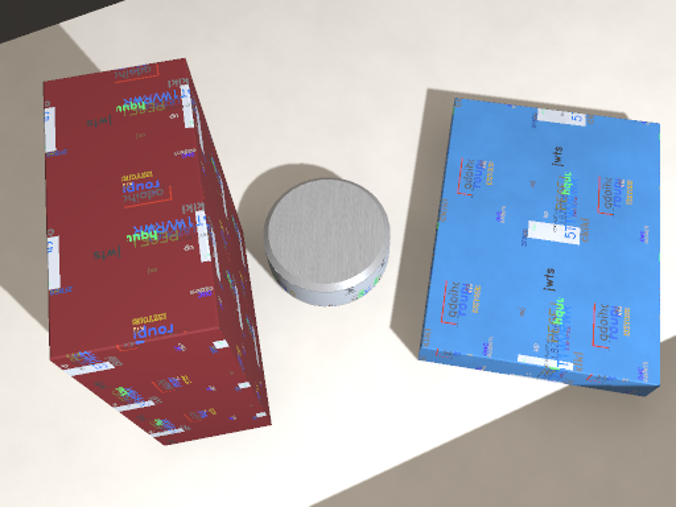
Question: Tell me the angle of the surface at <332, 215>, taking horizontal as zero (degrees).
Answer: 0

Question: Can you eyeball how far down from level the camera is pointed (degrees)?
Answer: 65

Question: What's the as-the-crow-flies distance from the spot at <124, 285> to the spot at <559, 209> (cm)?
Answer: 31

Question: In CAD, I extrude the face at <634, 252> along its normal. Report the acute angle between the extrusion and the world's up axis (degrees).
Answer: 0

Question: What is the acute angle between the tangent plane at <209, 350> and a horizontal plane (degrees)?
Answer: 90

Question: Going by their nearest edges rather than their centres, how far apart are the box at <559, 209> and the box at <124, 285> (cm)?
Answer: 10

